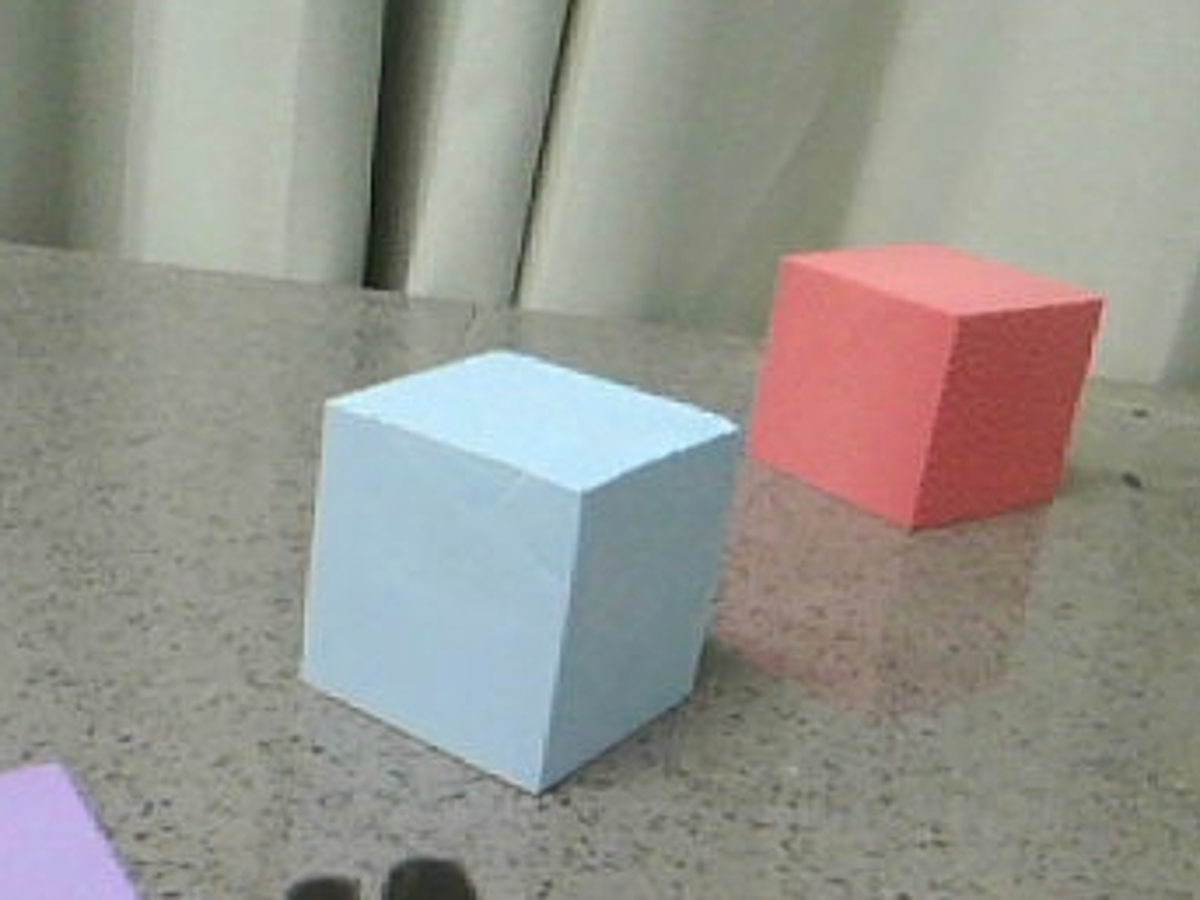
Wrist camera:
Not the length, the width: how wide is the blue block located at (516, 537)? 3.3 inches.
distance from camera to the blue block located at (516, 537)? 12.3 inches.
